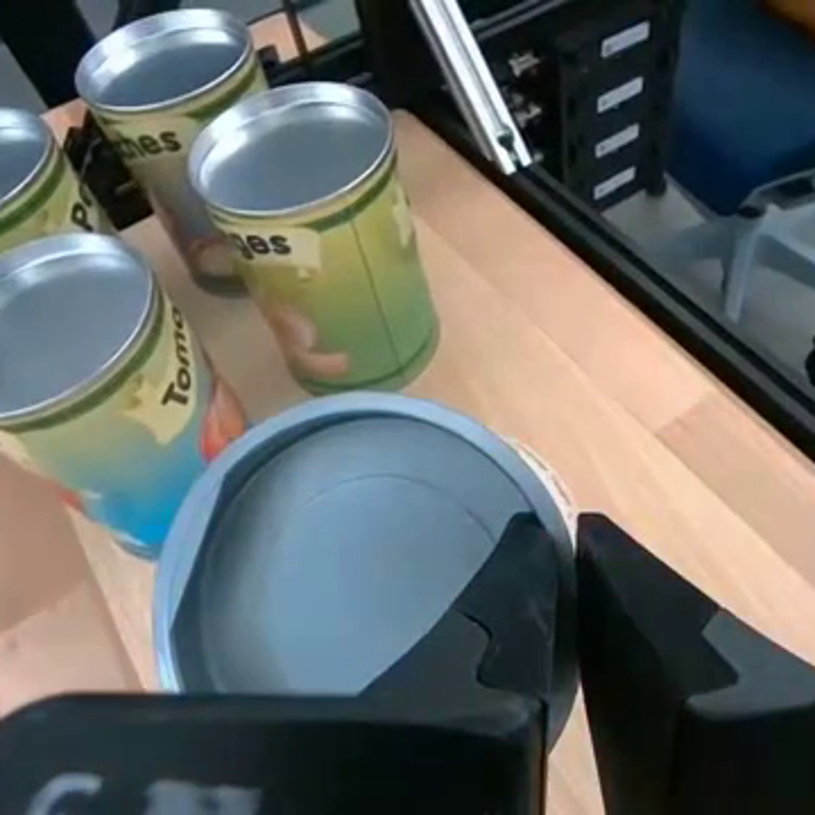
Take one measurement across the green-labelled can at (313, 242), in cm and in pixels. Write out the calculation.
Real size ≈ 5.9 cm
Edge pixels: (239, 260), (411, 220)
Apparent size = sqrt((411 - 239)^2 + (260 - 220)^2) = 177 px
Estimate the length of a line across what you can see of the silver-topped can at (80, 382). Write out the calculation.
Real size ≈ 6.2 cm
Edge pixels: (21, 463), (155, 283)
Apparent size = sqrt((155 - 21)^2 + (463 - 283)^2) = 224 px
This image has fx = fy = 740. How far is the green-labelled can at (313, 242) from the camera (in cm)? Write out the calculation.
Depth = focal length * real size / apparent size = 740 * 5.9 / 177 = 24.7 cm
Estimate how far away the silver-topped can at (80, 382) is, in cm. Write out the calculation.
Depth = focal length * real size / apparent size = 740 * 6.2 / 224 = 20.5 cm
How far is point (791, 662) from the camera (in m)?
0.064
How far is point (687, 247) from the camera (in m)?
1.374
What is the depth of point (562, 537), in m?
0.099
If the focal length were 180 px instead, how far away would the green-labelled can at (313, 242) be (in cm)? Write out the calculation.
Depth = focal length * real size / apparent size = 180 * 5.9 / 177 = 6.0 cm
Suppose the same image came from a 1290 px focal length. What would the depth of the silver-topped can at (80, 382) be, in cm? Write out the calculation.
Depth = focal length * real size / apparent size = 1290 * 6.2 / 224 = 35.7 cm
